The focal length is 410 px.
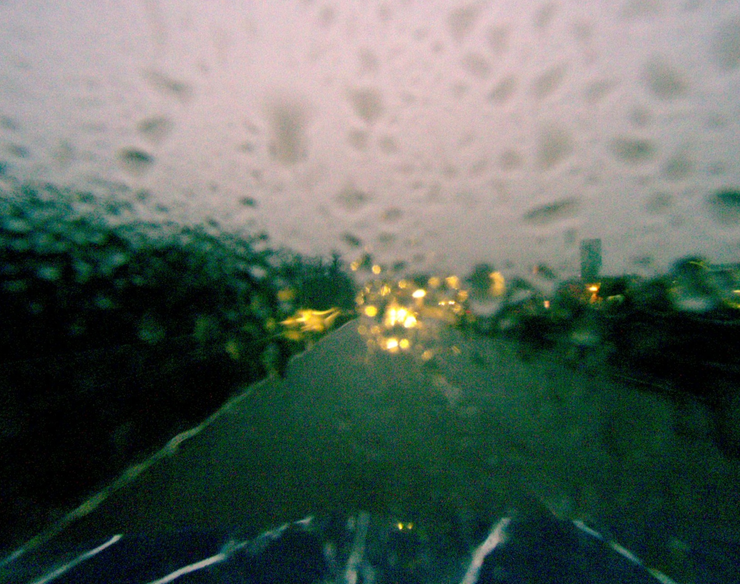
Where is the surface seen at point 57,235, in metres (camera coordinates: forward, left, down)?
(56.95, 42.93, -7.60)

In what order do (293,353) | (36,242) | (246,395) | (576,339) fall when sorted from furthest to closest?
(36,242)
(293,353)
(576,339)
(246,395)

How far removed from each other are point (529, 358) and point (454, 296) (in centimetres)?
4842

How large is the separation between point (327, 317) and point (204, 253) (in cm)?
3898

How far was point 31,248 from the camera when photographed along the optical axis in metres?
47.0

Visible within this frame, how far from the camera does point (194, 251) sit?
2337 inches

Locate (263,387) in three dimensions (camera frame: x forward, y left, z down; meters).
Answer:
(8.94, 2.32, 2.11)

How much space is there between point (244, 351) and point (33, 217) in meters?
74.5

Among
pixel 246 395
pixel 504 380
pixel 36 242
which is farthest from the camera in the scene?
pixel 36 242

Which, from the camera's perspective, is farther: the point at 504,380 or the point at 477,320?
the point at 477,320

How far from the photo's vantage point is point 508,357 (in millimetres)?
12593

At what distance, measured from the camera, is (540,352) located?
13.3 meters

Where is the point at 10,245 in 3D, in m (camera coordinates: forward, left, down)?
(44.87, 38.98, -4.93)

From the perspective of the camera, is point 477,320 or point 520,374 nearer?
point 520,374

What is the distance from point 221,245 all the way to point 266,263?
1259 centimetres

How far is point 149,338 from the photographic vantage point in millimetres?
39257

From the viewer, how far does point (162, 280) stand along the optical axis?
55.7 m

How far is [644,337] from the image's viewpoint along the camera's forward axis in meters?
10.3

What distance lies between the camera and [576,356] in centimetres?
1165

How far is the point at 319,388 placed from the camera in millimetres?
8722

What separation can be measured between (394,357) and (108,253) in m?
48.3

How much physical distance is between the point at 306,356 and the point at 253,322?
62015 millimetres

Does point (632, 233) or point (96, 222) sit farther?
point (96, 222)
